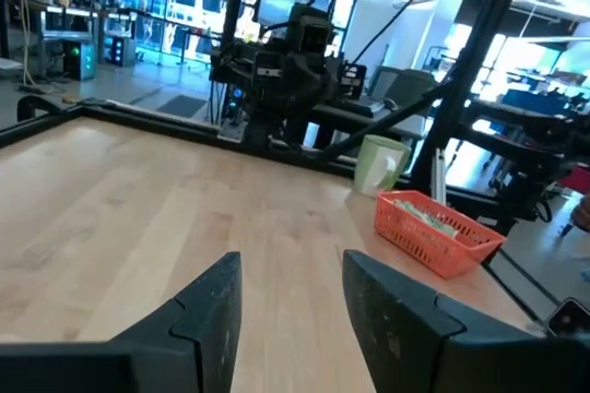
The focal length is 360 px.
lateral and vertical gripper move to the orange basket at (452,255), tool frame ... right 23cm / down 16cm
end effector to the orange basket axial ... 29cm
